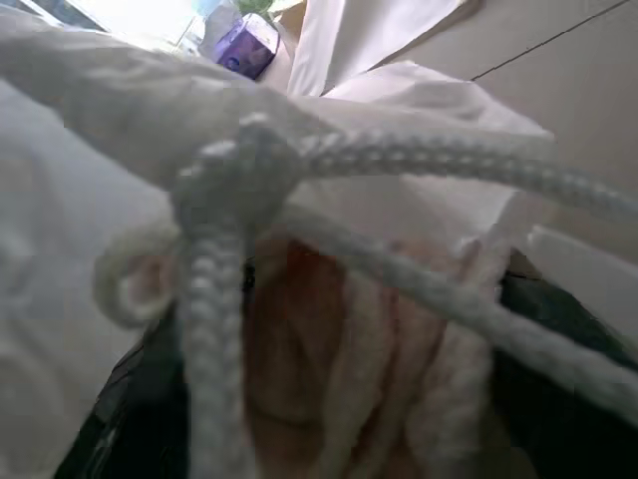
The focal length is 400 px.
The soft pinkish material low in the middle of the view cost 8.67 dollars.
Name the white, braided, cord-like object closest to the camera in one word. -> Rope
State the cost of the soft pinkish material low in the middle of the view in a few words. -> 8.67 dollars
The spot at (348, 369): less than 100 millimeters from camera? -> Yes
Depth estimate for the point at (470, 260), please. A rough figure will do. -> 67 millimeters
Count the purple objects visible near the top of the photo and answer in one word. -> One
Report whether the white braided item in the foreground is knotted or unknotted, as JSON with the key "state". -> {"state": "knotted"}
